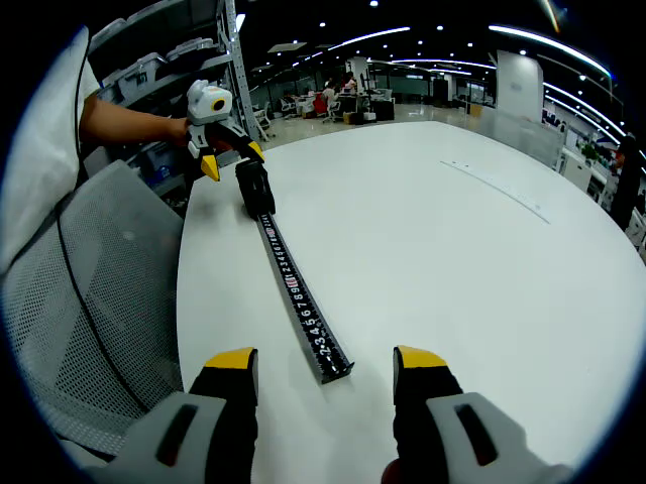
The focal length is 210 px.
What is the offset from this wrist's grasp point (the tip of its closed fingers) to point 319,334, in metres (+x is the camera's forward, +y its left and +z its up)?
(0.032, 0.010, -0.004)

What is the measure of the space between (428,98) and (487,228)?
6.380 metres

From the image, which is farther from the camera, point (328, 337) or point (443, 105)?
point (443, 105)

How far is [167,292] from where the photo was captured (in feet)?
0.771

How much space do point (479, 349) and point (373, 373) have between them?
9.7 centimetres

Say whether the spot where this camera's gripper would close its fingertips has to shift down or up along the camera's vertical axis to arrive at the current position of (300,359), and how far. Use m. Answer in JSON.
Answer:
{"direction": "down", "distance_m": 0.029}

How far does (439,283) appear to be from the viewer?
19.4cm

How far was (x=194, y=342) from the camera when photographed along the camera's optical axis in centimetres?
17.3

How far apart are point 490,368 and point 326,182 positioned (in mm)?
378

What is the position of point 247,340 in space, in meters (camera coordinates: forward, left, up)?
(0.176, 0.073, -0.084)

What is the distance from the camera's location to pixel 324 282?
8.49 inches

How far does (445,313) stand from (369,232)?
136mm

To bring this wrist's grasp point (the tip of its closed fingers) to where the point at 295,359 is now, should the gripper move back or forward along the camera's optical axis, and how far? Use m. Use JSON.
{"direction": "forward", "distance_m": 0.034}

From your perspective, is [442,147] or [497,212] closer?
[497,212]

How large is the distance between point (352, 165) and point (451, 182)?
21.1 cm

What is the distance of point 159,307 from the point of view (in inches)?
8.10

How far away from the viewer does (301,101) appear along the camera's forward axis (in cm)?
478.5

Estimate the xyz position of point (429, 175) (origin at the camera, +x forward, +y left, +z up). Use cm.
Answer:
(36.9, -20.2, 14.6)

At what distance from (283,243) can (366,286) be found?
4.46 inches

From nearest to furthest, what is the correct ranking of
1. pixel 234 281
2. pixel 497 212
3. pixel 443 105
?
pixel 234 281, pixel 497 212, pixel 443 105

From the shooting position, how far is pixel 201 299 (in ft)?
0.704

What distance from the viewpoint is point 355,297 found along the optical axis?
0.647 feet

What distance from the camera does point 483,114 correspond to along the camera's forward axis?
27.33 inches

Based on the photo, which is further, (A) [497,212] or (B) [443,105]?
(B) [443,105]

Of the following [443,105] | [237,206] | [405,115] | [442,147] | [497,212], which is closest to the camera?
[497,212]

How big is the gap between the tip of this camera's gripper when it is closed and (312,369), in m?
0.045

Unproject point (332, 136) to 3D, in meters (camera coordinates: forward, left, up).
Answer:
(0.665, -0.021, 0.392)
